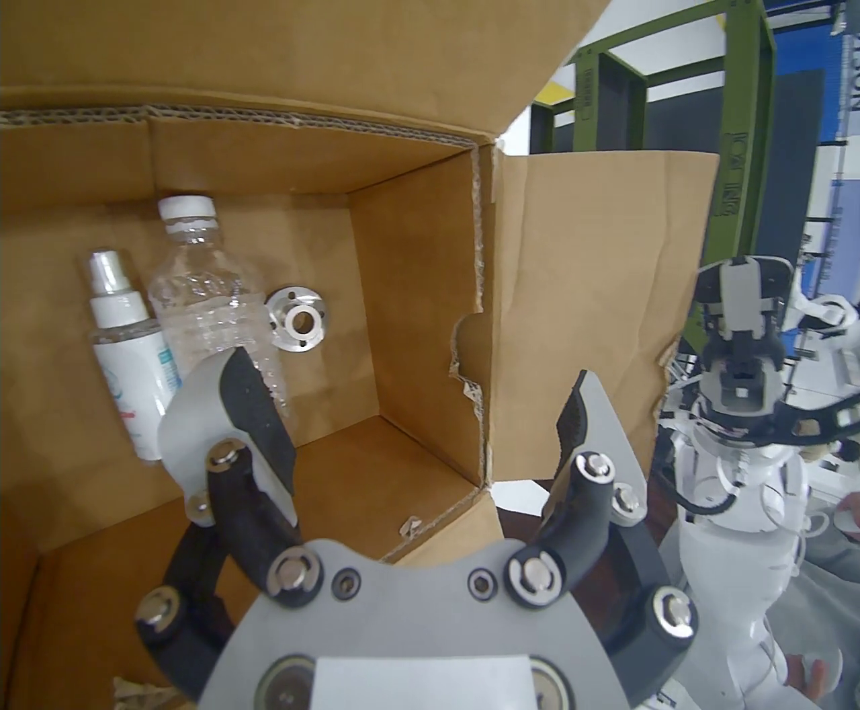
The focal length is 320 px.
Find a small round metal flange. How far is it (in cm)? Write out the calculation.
Position in the image: (297, 309)
Edges: (292, 285), (304, 350)
Span in the image = √((304 - 292)² + (350 - 285)²) = 66 px
Physical span ≈ 5.2 cm
Distance from the camera = focal length × physical span / span in the image = 320 × 5.2 / 66 = 25.2 cm
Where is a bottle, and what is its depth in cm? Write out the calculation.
Position in the image: (132, 353)
Edges: (101, 365), (164, 340)
Span in the image = √((164 - 101)² + (365 - 340)²) = 68 px
Physical span ≈ 3.8 cm
Distance from the camera = focal length × physical span / span in the image = 320 × 3.8 / 68 = 17.9 cm
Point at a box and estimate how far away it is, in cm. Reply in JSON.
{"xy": [476, 321], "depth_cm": 19.9}
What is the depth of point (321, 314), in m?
0.262
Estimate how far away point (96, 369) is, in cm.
19.4
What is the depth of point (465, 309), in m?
0.198
